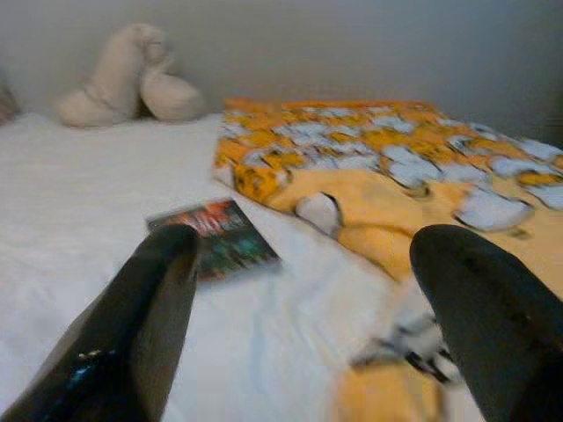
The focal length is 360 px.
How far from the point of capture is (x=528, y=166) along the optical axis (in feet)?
2.286

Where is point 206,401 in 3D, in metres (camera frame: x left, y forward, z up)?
(0.059, 0.284, -0.155)

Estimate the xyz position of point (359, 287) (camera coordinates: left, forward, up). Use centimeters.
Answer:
(-8.7, 38.9, -8.7)

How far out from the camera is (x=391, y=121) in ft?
3.513

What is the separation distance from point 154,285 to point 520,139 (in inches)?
40.55

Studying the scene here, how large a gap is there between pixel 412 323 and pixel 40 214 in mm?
576

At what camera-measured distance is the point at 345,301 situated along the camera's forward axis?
370mm

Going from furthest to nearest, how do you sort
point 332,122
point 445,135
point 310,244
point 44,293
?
point 332,122 > point 445,135 > point 310,244 > point 44,293

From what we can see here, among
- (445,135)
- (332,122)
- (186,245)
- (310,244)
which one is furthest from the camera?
(332,122)

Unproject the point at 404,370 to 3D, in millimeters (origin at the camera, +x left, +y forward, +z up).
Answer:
(-95, 270, -124)

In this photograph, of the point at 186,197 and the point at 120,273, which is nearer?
the point at 120,273

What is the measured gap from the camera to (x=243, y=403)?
28.3 centimetres

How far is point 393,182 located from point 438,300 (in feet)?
1.650

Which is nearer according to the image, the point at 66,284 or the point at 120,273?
the point at 120,273

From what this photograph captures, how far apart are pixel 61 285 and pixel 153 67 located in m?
0.972

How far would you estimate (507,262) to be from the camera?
0.246ft

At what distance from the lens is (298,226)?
51.2cm

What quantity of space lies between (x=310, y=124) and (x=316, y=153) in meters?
0.297

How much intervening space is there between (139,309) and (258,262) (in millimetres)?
358

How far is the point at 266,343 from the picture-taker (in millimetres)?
327

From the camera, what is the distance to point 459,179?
2.110 ft

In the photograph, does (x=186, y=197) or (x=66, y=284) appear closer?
(x=66, y=284)

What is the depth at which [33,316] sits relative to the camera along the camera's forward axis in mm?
347
